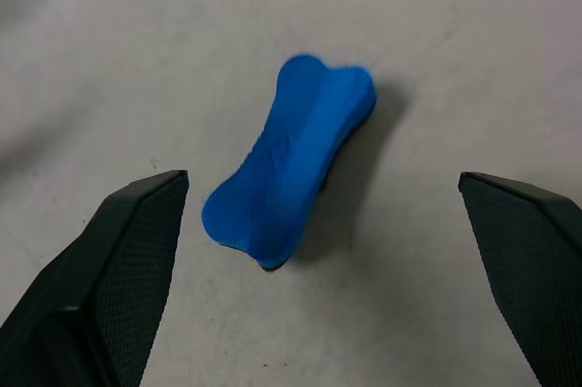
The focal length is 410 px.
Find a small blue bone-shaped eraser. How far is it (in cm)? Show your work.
Location: (287, 162)
Edges: (237, 249), (340, 67)
Apparent span = √((340 - 237)² + (249 - 67)²) = 209 px
Real span ≈ 6.9 cm
Depth = focal length × real span / apparent span = 410 × 6.9 / 209 = 13.5 cm
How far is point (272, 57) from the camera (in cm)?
17.4
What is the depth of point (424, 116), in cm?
14.6
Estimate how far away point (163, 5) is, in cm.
19.5
